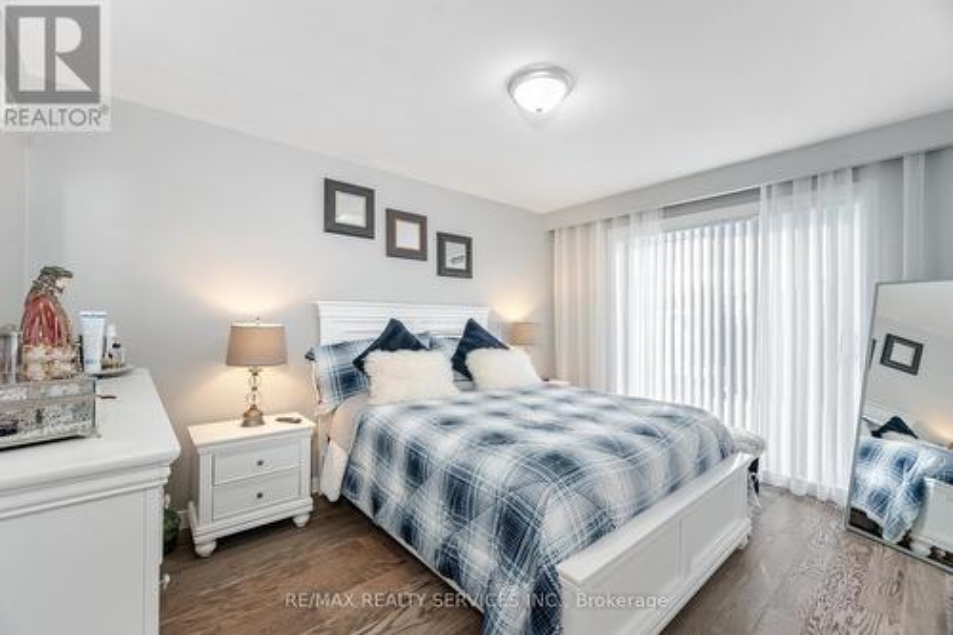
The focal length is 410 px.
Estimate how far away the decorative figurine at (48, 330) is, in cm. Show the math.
Opposite edges: (45, 266), (51, 379)
Physical size ~ 27.2 cm
Size in the image = sqrt((51 - 45)**2 + (379 - 266)**2) = 113 px
Distance from the camera = focal length * physical size / size in the image = 410 * 27.2 / 113 = 98.7 cm
